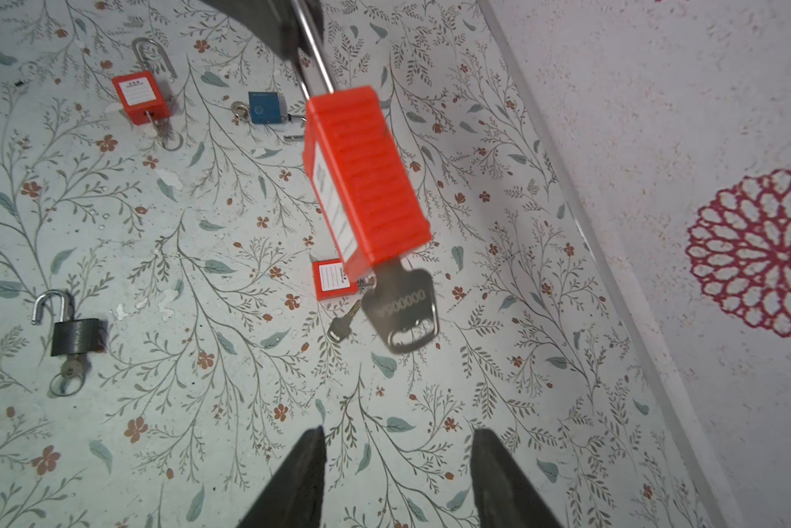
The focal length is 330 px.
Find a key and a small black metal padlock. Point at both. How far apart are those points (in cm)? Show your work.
Key: pixel (340, 329), depth ≈ 36.4 cm
Small black metal padlock: pixel (77, 337), depth ≈ 29.1 cm
Gap in the image plane ≈ 22.1 cm
Depth gap = 36.4 − 29.1 = 7.3 cm
Total distance = √(gap in the image plane² + depth gap²) = √(22.1² + 7.3²) = 23.3 cm
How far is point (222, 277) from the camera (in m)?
0.348
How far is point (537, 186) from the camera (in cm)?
50.0
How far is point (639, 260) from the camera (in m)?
0.485
